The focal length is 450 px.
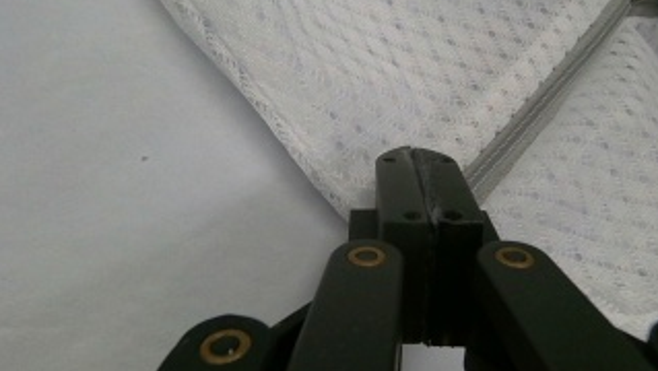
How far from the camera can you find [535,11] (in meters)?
0.14

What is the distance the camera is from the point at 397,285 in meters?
0.06

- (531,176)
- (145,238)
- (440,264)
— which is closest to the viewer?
(440,264)

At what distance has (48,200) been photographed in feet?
0.31

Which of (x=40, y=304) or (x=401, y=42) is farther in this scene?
(x=401, y=42)

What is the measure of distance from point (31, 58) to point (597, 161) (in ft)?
0.50

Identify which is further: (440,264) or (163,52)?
(163,52)

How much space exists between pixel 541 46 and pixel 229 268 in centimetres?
11.7

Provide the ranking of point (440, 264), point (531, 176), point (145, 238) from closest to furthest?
1. point (440, 264)
2. point (145, 238)
3. point (531, 176)

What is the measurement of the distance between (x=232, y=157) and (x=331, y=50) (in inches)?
1.59

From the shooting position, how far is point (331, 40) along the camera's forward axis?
0.12 metres

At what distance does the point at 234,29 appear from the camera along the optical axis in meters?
0.12

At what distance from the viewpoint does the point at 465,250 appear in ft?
0.24

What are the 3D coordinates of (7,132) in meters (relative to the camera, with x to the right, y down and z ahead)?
(-0.066, -0.011, 0.097)

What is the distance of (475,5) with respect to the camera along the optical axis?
0.452 ft

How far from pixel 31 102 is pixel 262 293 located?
6.4cm

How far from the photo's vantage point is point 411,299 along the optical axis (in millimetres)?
76

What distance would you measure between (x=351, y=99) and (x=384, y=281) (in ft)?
0.21

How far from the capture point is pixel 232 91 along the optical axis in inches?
4.46

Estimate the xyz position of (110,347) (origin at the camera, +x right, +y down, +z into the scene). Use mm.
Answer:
(-42, 31, 90)

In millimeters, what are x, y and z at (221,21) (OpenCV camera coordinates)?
(-27, -41, 115)

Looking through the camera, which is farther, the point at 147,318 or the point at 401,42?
the point at 401,42
